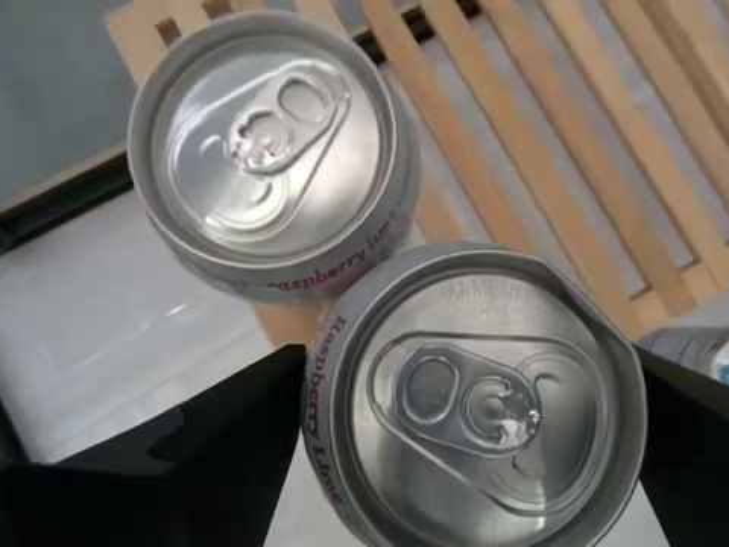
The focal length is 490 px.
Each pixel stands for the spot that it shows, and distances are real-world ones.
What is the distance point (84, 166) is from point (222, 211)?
14.30 inches

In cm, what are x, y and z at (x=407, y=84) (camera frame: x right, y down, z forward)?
(2.1, -9.0, 23.4)

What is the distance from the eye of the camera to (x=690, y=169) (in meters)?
0.224

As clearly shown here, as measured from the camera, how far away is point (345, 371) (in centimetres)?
8.4

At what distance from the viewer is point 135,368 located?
39.2 cm

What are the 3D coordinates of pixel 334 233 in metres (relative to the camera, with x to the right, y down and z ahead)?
(-0.006, -0.008, 0.103)

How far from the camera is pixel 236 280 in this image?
10.8 cm

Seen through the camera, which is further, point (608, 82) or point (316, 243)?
point (608, 82)

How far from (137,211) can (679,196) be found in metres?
0.379

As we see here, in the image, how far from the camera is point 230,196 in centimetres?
10.5

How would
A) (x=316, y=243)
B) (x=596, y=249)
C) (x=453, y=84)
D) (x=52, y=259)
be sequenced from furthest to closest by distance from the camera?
1. (x=52, y=259)
2. (x=453, y=84)
3. (x=596, y=249)
4. (x=316, y=243)

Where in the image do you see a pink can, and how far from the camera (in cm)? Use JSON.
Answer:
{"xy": [480, 391], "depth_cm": 8.2}

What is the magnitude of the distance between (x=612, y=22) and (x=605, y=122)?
0.178 feet

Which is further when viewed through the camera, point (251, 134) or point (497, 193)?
point (497, 193)

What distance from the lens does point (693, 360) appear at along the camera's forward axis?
0.849 feet

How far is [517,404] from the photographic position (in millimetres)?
82

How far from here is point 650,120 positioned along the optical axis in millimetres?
227
